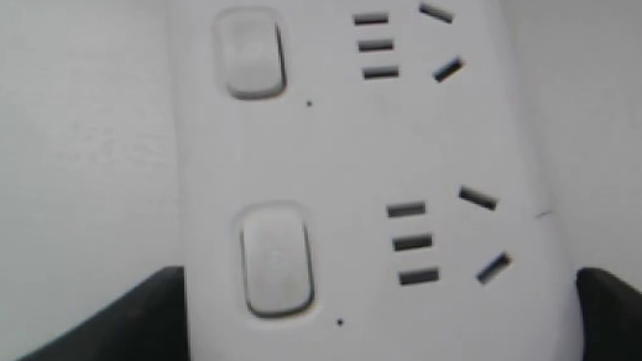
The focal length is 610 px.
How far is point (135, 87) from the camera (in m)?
0.145
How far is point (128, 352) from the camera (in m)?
0.092
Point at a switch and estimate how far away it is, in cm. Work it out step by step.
Location: (249, 36)
Edges: (219, 56), (281, 50)
Span in the image = √((281 - 219)² + (56 - 50)²) = 62 px
True span ≈ 1.1 cm
Distance = focal length × true span / span in the image = 610 × 1.1 / 62 = 10.8 cm
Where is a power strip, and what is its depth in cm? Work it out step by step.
Location: (380, 292)
Edges: (181, 186), (533, 162)
Span in the image = √((533 - 181)² + (186 - 162)²) = 353 px
True span ≈ 6.4 cm
Distance = focal length × true span / span in the image = 610 × 6.4 / 353 = 11.1 cm
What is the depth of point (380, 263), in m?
0.104
